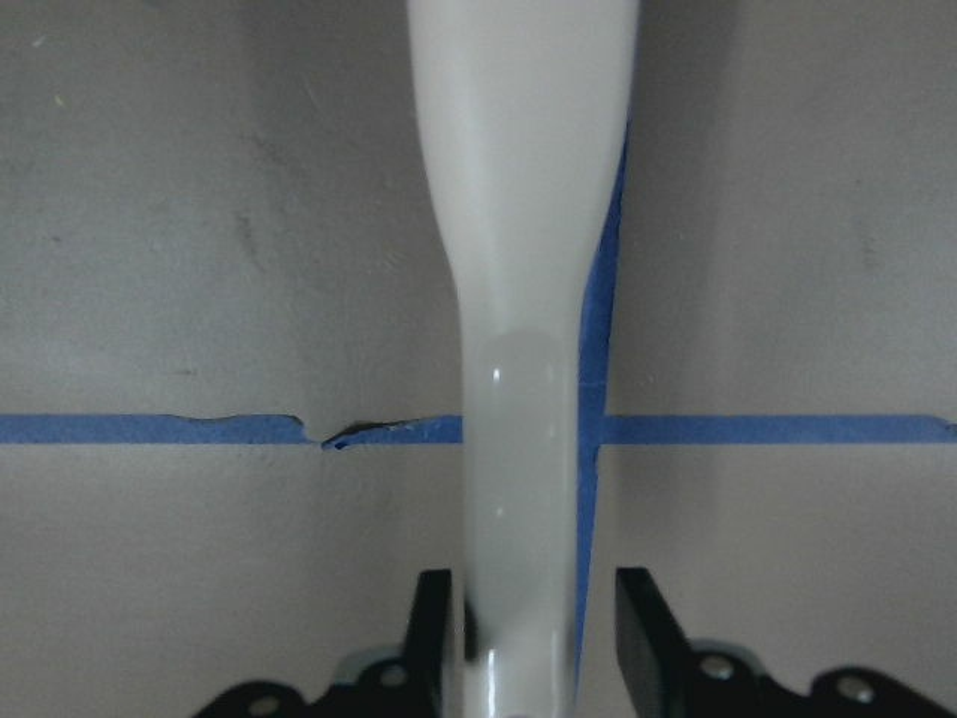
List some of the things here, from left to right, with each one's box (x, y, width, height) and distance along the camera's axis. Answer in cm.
- blue tape: [0, 414, 313, 30]; 20.5 cm
- blue tape: [321, 416, 141, 34]; 20.6 cm
- blue tape: [576, 147, 51, 529]; 18.9 cm
- blue tape: [603, 414, 354, 32]; 20.6 cm

